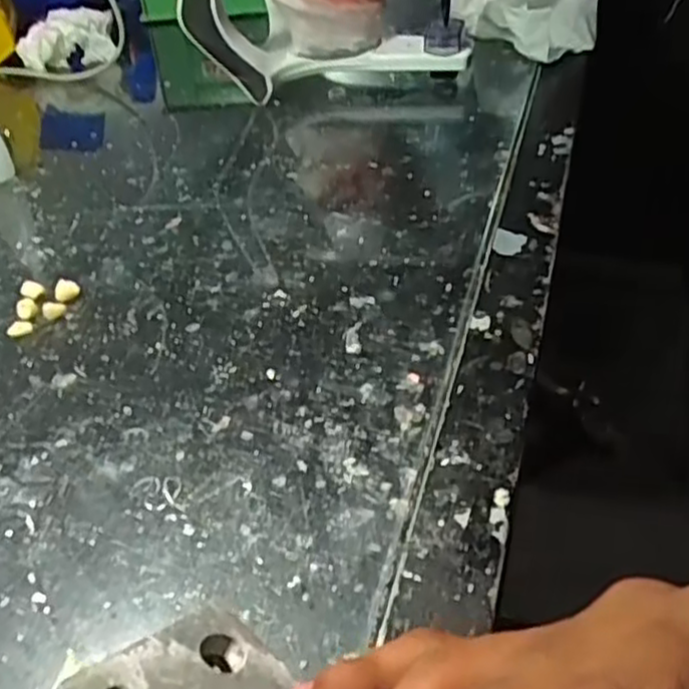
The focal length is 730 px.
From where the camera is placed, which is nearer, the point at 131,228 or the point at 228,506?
the point at 228,506

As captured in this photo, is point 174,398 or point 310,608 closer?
point 310,608

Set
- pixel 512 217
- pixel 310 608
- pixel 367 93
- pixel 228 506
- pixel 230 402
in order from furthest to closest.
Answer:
pixel 367 93
pixel 512 217
pixel 230 402
pixel 228 506
pixel 310 608

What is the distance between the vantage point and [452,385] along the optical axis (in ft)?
0.982

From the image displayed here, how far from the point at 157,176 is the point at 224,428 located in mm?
222

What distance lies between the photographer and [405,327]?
0.325 metres

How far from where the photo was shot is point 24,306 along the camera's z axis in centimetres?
34.7

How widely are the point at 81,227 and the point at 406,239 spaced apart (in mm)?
183

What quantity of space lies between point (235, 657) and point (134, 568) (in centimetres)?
7.7

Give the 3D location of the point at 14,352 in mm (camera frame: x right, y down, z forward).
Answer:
(-150, 4, 329)

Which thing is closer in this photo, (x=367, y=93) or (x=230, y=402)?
(x=230, y=402)

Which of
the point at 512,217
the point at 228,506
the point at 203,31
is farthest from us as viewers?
the point at 203,31

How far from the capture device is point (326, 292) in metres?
0.350

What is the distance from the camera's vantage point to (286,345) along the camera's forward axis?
322 mm

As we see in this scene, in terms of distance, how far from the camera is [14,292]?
36.1 centimetres

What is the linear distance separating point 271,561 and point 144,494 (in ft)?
0.183

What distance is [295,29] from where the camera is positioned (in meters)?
0.511

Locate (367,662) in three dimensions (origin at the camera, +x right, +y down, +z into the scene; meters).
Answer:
(0.005, 0.073, 0.166)

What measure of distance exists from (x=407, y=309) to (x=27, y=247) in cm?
21.3

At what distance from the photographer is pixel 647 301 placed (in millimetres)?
1211

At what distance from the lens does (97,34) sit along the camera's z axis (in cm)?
59.2

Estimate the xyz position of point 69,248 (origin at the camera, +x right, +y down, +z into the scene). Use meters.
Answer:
(-0.149, -0.052, 0.394)

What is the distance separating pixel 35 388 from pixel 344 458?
141 mm
